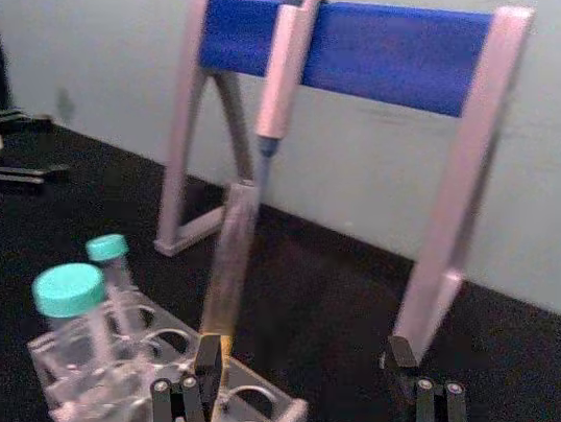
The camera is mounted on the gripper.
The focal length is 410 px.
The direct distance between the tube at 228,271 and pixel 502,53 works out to 0.218 metres.
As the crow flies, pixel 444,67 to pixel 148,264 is 0.346 metres.
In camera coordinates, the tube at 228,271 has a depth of 0.229 metres.
